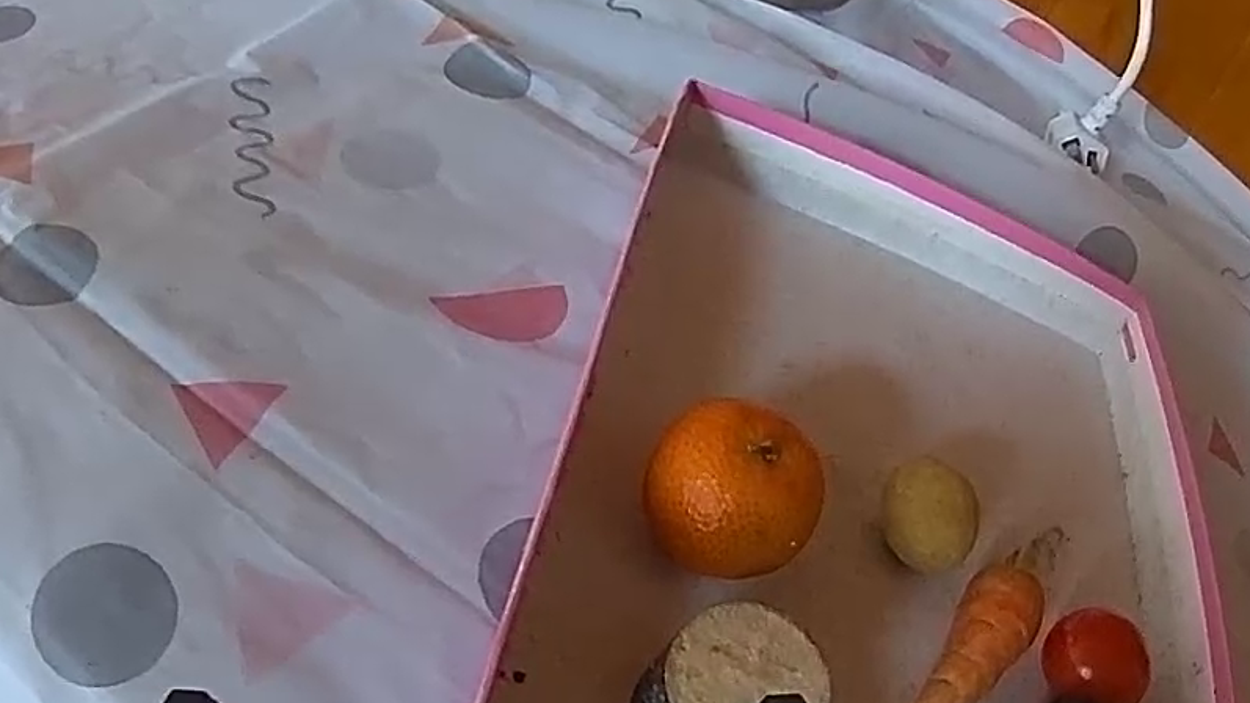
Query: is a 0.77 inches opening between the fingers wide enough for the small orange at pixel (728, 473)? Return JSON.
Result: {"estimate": false}
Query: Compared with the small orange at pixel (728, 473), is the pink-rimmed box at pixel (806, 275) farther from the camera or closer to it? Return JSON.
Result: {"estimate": "farther"}
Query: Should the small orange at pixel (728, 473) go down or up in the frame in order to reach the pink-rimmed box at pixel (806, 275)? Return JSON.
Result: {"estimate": "up"}
